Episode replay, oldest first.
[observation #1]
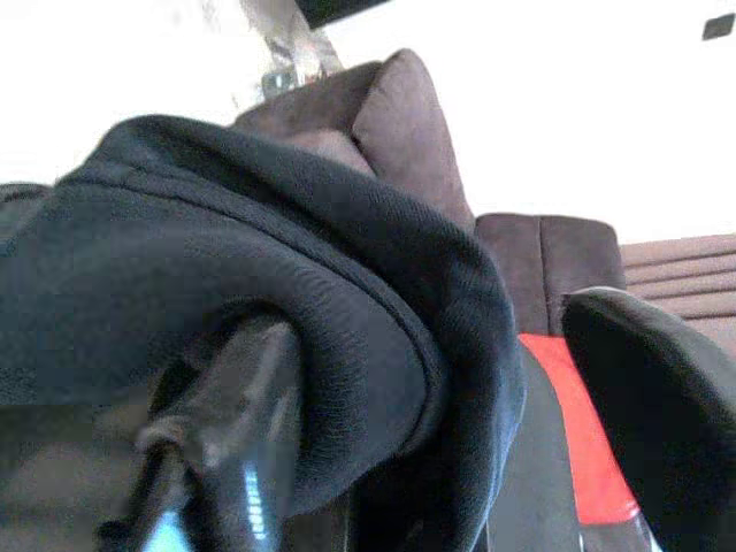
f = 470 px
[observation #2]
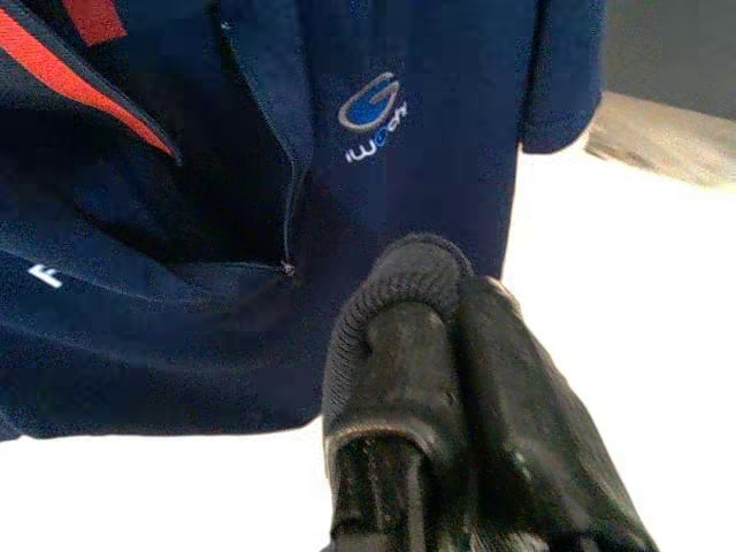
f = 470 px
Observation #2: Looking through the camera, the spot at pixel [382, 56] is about 21 cm away.
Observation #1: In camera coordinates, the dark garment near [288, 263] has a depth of 9 cm.
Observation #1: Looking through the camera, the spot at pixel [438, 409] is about 10 cm away.
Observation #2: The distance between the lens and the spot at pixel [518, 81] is 27 cm.
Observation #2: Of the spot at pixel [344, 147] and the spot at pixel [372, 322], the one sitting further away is the spot at pixel [344, 147].
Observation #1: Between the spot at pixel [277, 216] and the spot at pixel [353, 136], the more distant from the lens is the spot at pixel [353, 136].
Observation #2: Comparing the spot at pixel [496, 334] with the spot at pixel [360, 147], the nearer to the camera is the spot at pixel [496, 334].
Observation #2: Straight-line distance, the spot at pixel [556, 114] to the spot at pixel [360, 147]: 14 cm.
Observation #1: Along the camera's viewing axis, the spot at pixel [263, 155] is 11 cm out.
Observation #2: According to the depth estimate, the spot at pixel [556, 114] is 30 cm from the camera.
